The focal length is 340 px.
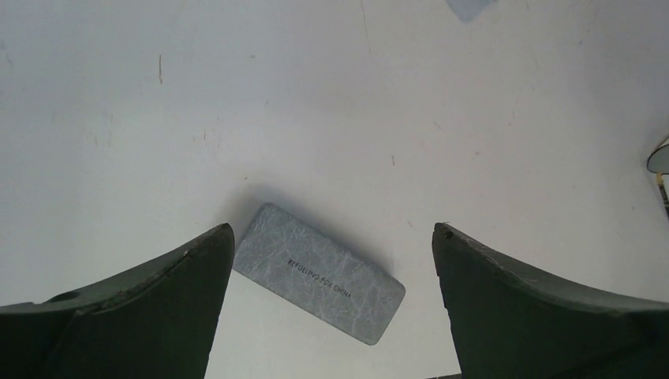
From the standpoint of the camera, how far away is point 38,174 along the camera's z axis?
0.935ft

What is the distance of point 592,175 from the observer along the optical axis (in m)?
0.431

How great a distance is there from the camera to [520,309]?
0.079 m

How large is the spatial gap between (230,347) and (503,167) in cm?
35.5

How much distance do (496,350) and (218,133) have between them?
0.964ft

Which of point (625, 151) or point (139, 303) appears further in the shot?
point (625, 151)

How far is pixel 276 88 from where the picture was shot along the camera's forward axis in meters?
0.335

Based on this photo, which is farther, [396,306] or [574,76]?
[574,76]

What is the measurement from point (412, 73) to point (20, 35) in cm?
36.2

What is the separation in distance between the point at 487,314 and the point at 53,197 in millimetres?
345

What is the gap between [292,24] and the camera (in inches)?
13.41

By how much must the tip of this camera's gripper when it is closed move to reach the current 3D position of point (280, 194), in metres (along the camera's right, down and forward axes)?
(-0.053, -0.014, 0.185)

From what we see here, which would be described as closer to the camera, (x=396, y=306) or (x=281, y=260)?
(x=281, y=260)

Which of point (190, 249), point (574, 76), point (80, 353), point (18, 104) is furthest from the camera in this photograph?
point (574, 76)

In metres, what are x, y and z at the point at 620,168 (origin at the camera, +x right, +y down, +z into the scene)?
(0.375, -0.029, 0.442)

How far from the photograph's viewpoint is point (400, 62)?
36.8 cm

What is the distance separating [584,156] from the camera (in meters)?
0.428

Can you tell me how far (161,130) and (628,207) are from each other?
0.569 meters

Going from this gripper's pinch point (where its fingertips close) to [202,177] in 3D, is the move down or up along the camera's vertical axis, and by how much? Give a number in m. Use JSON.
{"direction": "up", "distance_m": 0.030}

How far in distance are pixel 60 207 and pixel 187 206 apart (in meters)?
0.102

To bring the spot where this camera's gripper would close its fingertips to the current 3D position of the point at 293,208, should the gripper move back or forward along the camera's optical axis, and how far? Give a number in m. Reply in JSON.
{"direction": "forward", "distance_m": 0.187}

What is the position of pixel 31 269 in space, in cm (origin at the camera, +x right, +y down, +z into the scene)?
(-25.7, 6.7, 28.3)

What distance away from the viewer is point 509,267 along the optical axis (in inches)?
3.69

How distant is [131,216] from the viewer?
0.302 m

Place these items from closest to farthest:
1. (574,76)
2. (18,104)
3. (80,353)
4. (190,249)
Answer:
1. (80,353)
2. (190,249)
3. (18,104)
4. (574,76)

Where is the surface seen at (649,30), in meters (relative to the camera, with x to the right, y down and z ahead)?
(0.426, -0.218, 0.458)

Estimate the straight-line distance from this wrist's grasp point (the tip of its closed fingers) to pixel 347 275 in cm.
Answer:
17.4
